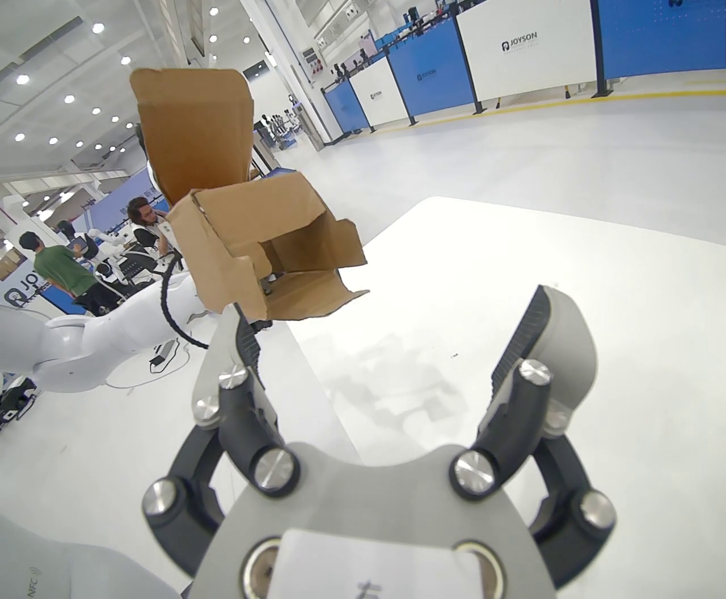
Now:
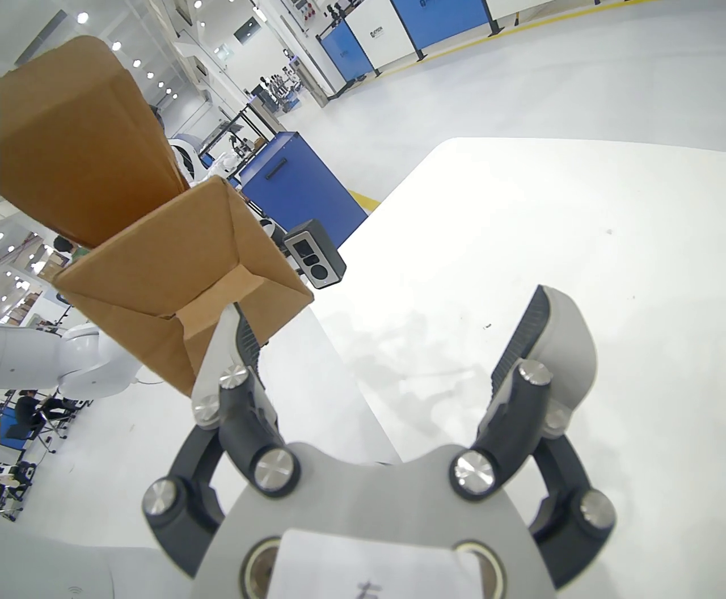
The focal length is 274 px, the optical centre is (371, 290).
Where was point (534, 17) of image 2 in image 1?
[513, 103]
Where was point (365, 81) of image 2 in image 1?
[360, 135]
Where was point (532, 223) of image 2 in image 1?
[497, 271]
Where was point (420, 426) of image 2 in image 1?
[391, 440]
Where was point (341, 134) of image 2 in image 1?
[333, 177]
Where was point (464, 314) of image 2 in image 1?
[436, 342]
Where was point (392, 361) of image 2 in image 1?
[368, 380]
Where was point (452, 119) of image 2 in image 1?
[435, 179]
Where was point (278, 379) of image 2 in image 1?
hidden
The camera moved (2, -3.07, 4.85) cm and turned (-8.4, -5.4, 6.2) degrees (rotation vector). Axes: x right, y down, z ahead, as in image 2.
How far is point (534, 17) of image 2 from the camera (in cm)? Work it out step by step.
In image 1: (513, 103)
Lens distortion: too large to triangulate
Estimated depth ≈ 256.0 cm
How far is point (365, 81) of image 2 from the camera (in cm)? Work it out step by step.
In image 1: (360, 135)
Lens distortion: too large to triangulate
Estimated depth ≈ 486.0 cm
